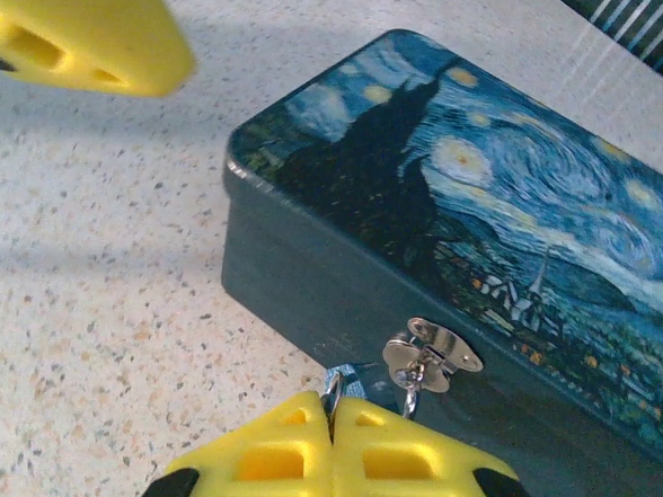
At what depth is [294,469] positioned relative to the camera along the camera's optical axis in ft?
0.238

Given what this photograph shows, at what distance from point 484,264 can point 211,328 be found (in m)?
0.106

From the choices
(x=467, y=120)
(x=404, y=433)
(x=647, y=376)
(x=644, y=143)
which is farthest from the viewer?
(x=644, y=143)

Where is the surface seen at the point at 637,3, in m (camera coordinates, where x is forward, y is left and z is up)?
(0.474, -0.326, 0.261)

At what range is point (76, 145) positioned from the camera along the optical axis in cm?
21.0

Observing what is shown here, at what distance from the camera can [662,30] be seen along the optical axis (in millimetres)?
463

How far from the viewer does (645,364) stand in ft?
0.392

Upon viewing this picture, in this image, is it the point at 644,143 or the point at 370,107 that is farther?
the point at 644,143

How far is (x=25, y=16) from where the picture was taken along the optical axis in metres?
0.085

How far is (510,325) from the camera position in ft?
0.382

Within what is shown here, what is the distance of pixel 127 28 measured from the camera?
9.7 centimetres

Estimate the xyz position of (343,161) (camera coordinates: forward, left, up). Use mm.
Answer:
(138, -4, 27)

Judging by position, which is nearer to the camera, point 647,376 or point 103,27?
point 103,27

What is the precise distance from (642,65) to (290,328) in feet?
1.633

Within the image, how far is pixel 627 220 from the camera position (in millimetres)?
157

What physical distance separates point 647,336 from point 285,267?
0.110m

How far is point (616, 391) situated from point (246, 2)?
34.2cm
